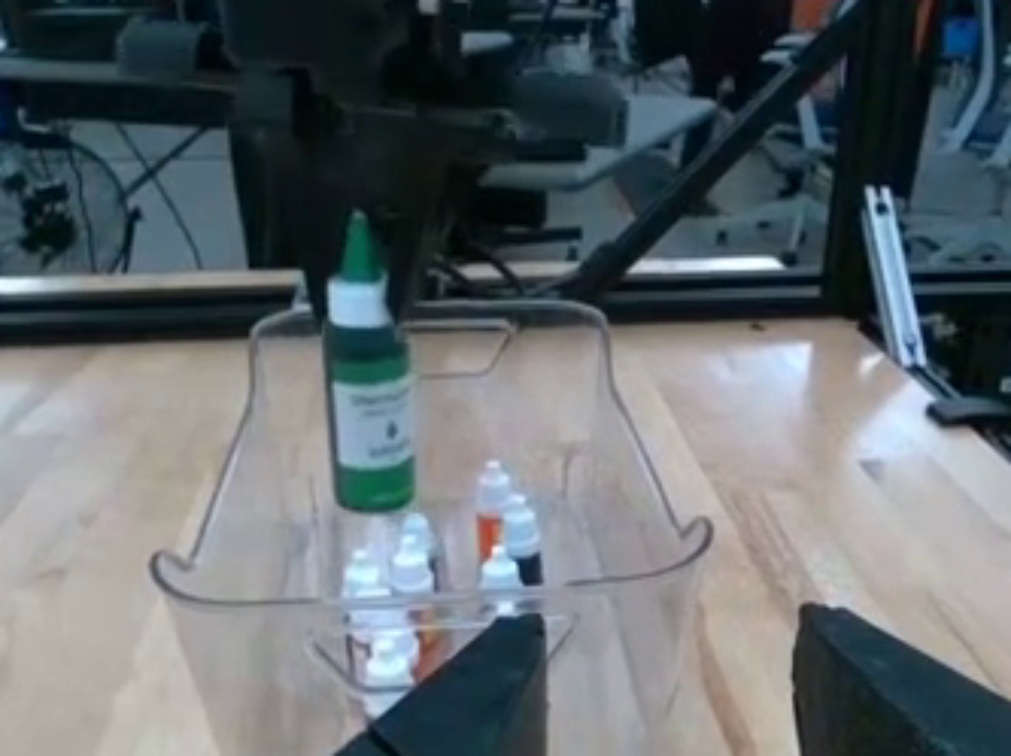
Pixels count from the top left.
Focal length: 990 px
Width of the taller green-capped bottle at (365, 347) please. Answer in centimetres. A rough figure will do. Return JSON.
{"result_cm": 3}
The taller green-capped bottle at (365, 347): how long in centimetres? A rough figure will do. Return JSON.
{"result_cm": 12}
